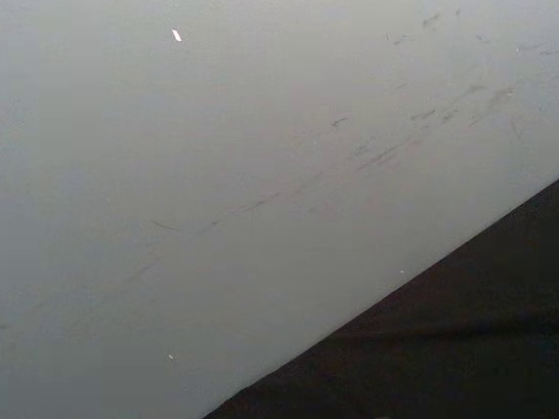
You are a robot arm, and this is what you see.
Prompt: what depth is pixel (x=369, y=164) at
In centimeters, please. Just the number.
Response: 42.0

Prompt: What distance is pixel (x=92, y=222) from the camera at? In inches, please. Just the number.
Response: 13.7

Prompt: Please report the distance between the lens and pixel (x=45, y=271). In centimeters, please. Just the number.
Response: 34.7

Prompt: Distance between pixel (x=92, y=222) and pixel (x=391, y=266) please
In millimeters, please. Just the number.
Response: 282

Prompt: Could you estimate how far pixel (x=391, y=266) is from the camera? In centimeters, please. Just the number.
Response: 37.7

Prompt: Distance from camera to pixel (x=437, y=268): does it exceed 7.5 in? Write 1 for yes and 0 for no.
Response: 1

